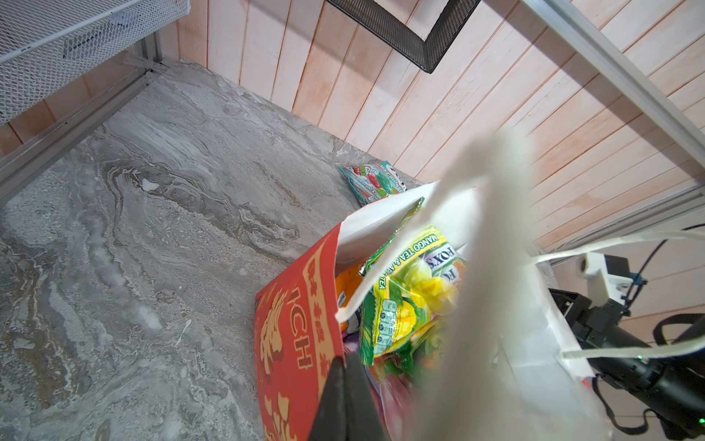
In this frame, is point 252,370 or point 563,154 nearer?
point 252,370

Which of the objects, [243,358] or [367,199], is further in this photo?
[367,199]

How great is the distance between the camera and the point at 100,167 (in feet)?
1.13

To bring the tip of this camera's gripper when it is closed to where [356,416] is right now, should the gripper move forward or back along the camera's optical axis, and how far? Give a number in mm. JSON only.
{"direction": "back", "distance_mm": 29}

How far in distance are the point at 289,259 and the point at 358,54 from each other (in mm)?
386

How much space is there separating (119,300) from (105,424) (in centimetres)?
11.4

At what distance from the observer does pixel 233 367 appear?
30.0 centimetres

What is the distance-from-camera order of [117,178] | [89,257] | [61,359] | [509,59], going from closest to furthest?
[61,359] < [89,257] < [117,178] < [509,59]

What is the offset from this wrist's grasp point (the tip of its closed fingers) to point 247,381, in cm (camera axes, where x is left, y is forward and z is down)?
(11.8, 20.5, 12.3)

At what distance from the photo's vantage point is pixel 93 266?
0.29 metres

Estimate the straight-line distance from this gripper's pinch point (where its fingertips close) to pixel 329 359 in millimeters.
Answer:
6

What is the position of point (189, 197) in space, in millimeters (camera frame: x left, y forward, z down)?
(238, 376, -43)

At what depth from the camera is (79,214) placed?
307mm

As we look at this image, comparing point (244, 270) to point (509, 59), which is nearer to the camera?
point (244, 270)

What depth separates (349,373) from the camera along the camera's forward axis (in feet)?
0.27

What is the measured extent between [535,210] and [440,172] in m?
0.31

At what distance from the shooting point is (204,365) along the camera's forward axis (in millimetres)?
289

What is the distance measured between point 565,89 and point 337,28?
1.475 ft

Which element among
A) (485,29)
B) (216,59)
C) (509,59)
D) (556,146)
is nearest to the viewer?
(485,29)

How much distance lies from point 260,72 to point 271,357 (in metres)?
0.54

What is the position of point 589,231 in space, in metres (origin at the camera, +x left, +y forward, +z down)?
(-0.728, 0.733, 0.011)

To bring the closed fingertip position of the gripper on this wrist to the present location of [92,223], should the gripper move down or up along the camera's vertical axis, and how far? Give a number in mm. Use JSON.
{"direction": "up", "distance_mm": 56}

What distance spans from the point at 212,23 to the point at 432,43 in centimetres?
40.8

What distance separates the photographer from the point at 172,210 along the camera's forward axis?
0.36m

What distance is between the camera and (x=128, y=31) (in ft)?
1.01

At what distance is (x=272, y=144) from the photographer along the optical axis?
50.3 centimetres

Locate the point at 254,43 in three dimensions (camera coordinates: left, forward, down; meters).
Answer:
(0.177, 0.481, -0.336)
